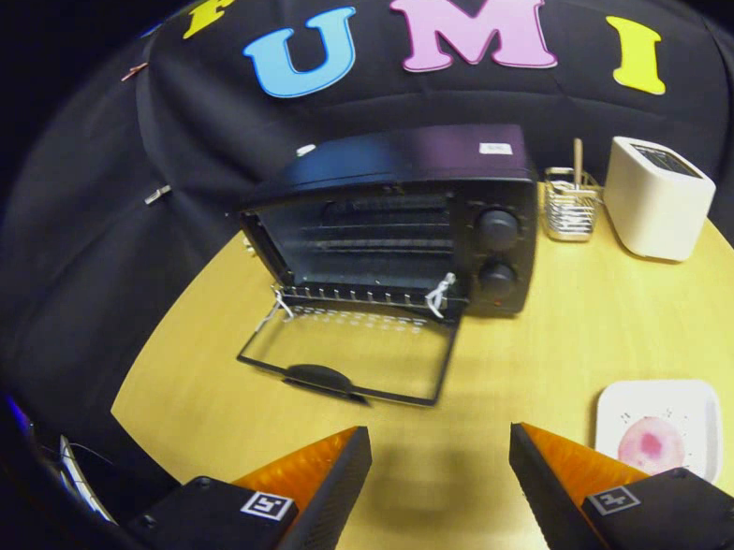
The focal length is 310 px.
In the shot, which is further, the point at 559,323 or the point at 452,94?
the point at 452,94

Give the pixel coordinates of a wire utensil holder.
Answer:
(570, 205)

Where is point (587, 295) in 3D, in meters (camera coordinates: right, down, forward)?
(0.266, 0.023, 0.305)

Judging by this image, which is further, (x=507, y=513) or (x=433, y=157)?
(x=433, y=157)

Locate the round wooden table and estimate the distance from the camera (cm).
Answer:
[509,369], 27.8 cm

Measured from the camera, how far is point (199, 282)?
662mm

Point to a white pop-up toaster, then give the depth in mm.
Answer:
[657, 197], 247 mm

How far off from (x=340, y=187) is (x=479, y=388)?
0.859 ft

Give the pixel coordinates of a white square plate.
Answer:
(701, 401)

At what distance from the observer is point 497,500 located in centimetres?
17.6

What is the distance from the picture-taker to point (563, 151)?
2.003 feet

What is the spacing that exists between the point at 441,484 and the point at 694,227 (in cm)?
46.9

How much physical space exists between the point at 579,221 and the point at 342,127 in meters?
0.675

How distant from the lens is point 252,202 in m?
0.326

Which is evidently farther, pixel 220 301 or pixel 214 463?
pixel 220 301

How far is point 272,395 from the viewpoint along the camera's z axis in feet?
1.143

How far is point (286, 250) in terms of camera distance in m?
0.412

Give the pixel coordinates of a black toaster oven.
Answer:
(406, 219)

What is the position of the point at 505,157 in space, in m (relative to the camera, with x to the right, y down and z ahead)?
(0.117, -0.128, 0.242)

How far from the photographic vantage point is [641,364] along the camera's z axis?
209 millimetres

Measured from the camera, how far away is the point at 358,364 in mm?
342

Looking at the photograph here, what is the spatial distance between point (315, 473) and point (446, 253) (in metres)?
0.315
